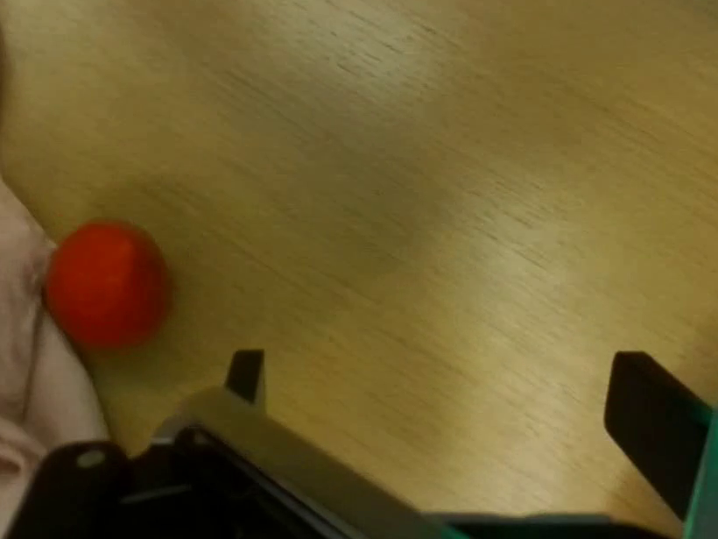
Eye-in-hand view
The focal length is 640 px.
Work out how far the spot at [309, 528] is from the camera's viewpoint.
0.083 m
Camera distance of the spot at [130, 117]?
0.266 m
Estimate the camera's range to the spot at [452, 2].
0.280 m
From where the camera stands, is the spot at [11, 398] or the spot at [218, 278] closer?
The spot at [11, 398]
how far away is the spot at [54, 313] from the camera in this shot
0.233 m
